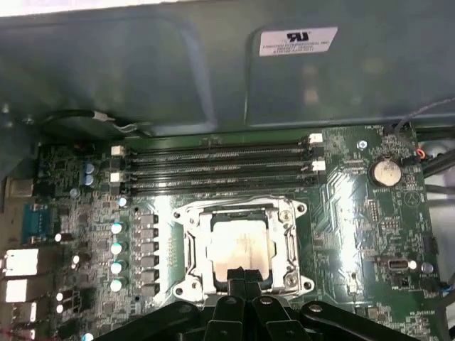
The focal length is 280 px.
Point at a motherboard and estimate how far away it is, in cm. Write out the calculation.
Location: (143, 222)
Edges: (22, 233), (431, 233)
Span in pixels = 431 - 22 = 409 px
True span ≈ 31.0 cm
Distance = focal length × true span / span in pixels = 280 × 31.0 / 409 = 21.2 cm
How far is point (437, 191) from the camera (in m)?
0.229
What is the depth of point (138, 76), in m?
0.143
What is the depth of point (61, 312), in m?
0.202
